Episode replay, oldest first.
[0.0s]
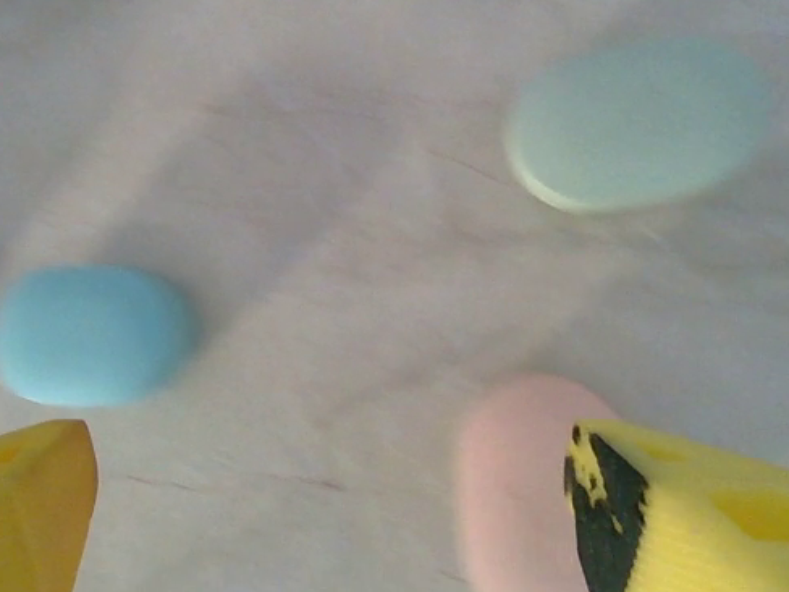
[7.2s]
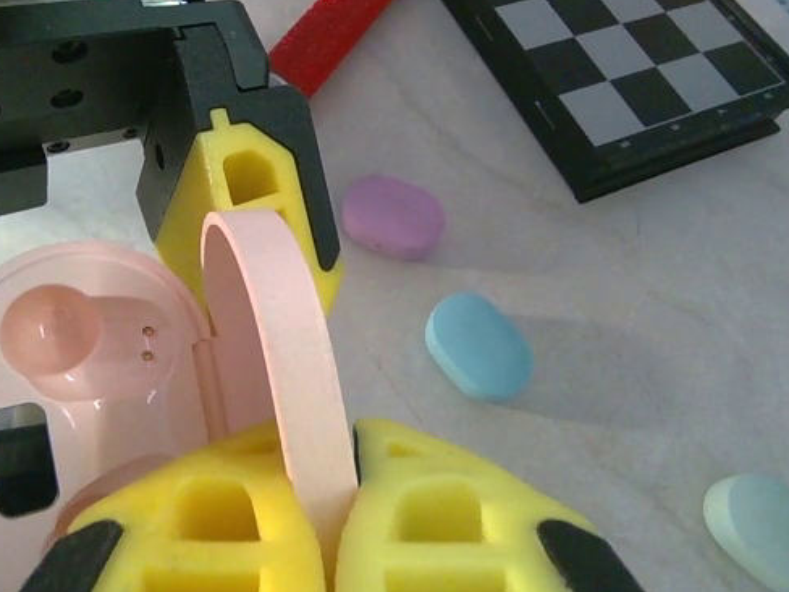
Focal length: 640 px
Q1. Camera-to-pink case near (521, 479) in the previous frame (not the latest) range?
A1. Roughly 15.0 centimeters.

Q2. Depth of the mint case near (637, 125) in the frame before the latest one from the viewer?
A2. I'd say 15.5 centimeters.

